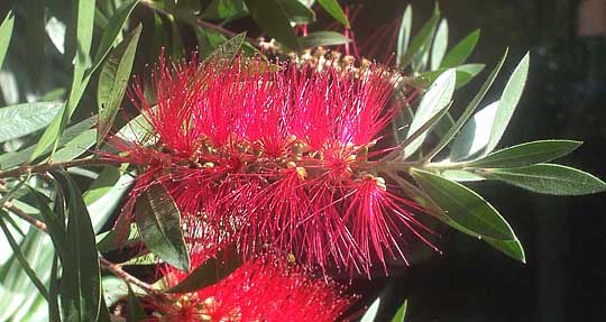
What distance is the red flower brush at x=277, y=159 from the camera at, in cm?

42.1

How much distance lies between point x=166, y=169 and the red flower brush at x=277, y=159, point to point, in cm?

4.2

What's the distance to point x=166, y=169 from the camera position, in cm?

43.4

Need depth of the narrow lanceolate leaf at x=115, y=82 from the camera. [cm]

42.4

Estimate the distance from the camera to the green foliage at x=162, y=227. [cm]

41.9

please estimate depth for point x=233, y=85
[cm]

43.2

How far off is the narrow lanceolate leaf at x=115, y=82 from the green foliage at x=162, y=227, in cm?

5.2

